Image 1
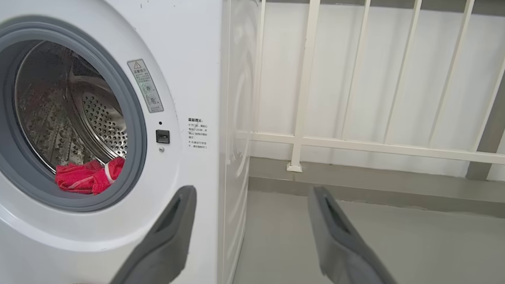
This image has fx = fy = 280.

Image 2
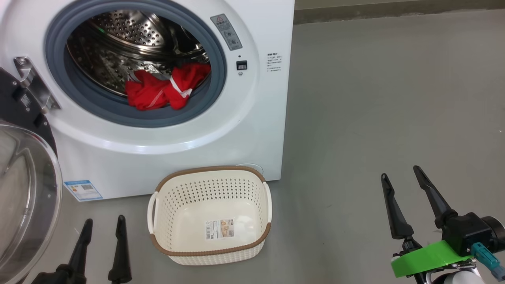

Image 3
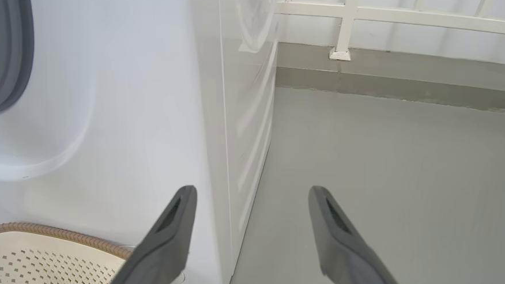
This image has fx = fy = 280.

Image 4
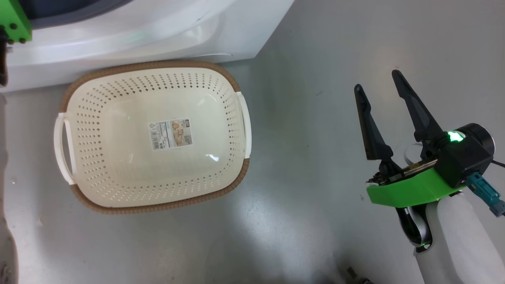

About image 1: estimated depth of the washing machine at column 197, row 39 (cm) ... 37.1
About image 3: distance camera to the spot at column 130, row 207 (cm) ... 27.6
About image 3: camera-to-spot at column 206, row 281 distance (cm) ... 34.5
